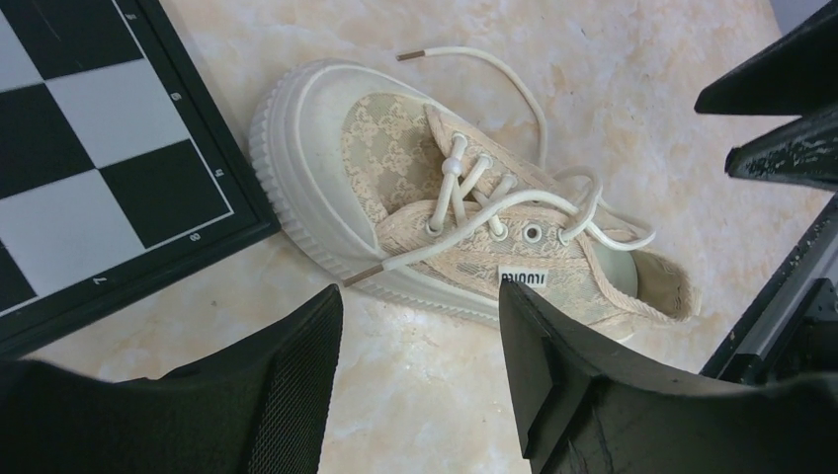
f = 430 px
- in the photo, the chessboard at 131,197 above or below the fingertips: Above.
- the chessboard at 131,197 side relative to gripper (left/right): Left.
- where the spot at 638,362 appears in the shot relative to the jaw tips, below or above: Below.
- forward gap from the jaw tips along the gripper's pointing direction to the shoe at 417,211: 5 centimetres.
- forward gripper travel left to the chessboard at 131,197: 4 centimetres.
